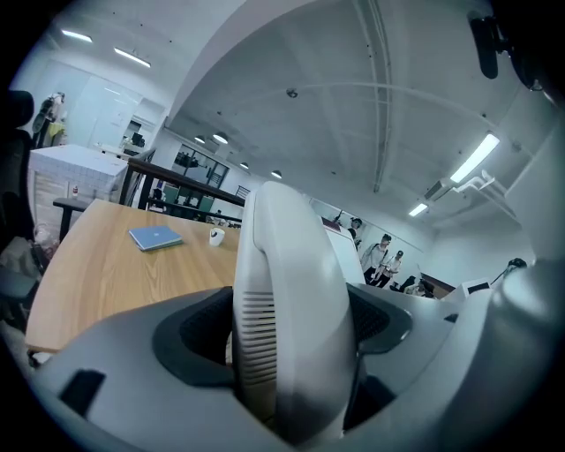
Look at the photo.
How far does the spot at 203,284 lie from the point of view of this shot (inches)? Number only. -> 16.9
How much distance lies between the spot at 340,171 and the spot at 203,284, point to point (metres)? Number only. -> 5.438
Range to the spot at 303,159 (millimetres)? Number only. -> 4942
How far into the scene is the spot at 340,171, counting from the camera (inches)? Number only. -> 185.8
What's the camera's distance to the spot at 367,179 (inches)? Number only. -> 171.5
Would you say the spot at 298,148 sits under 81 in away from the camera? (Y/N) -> N
